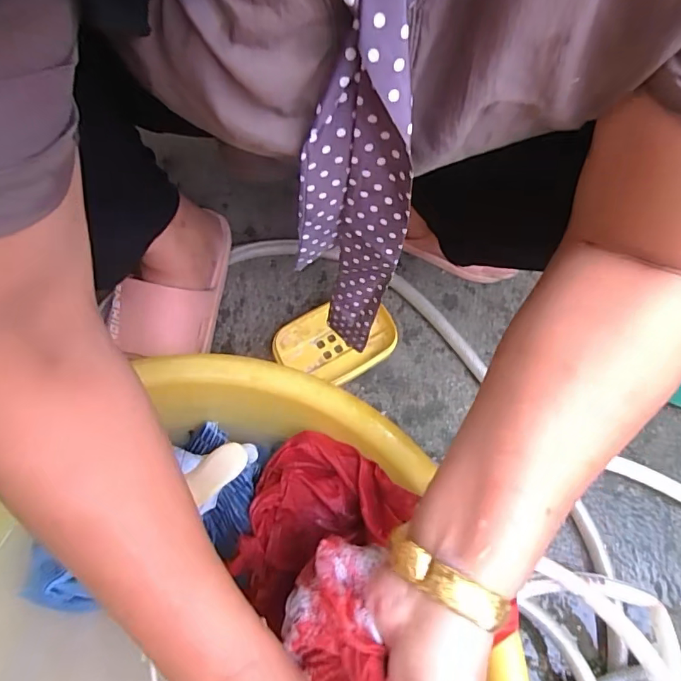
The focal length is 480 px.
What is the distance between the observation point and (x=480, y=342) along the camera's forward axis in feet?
2.01

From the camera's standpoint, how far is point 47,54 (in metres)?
0.17

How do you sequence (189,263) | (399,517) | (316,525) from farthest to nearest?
(189,263) → (316,525) → (399,517)

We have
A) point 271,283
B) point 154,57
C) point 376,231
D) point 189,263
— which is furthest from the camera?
point 271,283

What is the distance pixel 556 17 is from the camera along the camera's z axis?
0.558ft

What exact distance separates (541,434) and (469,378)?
1.183 feet

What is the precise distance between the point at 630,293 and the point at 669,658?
0.44m

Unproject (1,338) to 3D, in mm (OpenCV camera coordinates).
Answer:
(-151, -1, 212)

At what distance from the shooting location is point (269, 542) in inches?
14.61

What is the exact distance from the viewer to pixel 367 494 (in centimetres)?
38.8

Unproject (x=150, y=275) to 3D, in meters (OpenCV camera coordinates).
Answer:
(-0.194, -0.067, 0.486)

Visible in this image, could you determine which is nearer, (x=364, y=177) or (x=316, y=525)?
(x=364, y=177)

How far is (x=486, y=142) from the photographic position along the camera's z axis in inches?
10.10

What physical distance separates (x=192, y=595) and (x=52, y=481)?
0.09 meters

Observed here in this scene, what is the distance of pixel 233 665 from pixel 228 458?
0.18 metres

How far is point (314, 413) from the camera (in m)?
0.41

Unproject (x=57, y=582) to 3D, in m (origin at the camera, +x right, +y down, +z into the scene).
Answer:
(-0.229, 0.196, 0.385)

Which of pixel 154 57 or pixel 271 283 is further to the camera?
pixel 271 283

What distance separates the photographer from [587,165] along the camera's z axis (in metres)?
0.28

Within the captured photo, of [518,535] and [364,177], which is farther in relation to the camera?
[364,177]

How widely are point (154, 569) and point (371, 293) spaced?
0.23 m

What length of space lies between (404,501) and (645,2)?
1.043 feet

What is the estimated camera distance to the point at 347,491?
401 millimetres
